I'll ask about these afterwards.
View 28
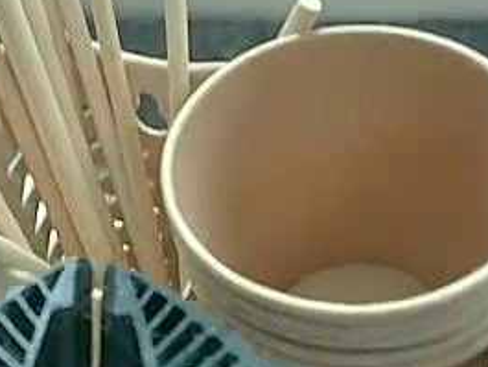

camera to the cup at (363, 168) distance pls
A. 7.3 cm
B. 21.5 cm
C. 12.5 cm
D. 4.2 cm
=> B.
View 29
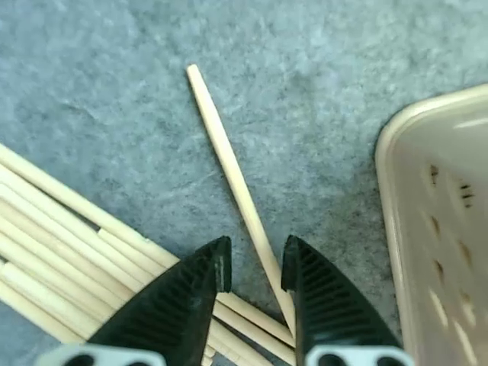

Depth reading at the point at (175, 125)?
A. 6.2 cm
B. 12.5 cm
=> B.
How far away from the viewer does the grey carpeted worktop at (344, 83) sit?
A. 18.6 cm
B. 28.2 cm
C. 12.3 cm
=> C.
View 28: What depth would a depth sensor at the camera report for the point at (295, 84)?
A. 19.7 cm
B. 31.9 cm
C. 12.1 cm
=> A.
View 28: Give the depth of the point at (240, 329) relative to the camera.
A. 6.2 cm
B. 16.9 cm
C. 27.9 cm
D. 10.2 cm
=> B.
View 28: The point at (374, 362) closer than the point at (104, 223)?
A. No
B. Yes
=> B.
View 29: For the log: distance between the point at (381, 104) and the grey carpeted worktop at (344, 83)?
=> 1.6 cm.
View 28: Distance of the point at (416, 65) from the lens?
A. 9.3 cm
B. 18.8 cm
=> B.
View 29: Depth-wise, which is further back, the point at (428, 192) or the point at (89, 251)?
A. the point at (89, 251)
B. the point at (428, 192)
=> A.
